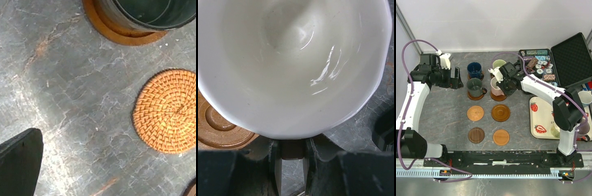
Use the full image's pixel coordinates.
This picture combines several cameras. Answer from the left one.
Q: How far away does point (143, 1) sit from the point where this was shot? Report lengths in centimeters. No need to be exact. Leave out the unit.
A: 33
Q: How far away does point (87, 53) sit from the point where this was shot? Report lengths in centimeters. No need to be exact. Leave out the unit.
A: 34
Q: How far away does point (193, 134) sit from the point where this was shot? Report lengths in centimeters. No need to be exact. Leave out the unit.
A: 36
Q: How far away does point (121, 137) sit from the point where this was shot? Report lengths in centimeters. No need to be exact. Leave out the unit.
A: 36
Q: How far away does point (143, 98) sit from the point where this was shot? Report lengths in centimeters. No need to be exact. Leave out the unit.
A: 35
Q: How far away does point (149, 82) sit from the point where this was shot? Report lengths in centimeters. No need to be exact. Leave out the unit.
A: 35
